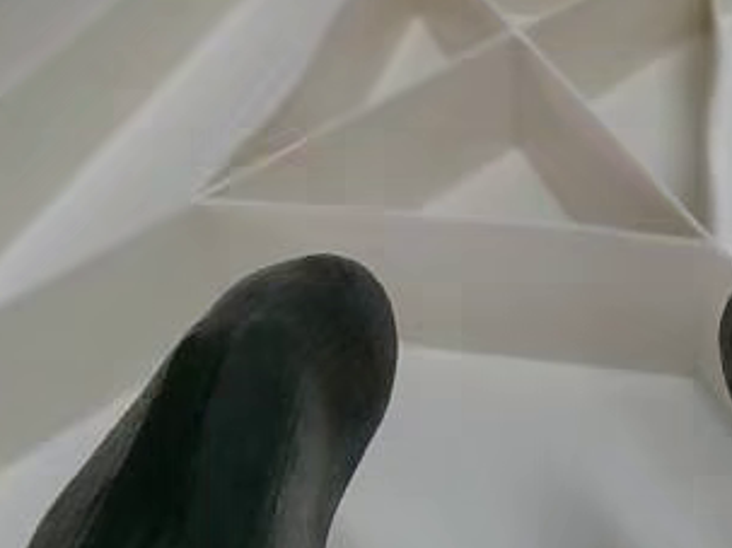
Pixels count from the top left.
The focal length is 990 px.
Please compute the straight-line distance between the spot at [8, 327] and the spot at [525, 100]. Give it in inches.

4.7

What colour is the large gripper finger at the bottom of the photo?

Black or very dark grey

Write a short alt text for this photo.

A gripper finger reaches toward a pale structure with thin, crossing dividers.

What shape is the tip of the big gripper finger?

Rounded

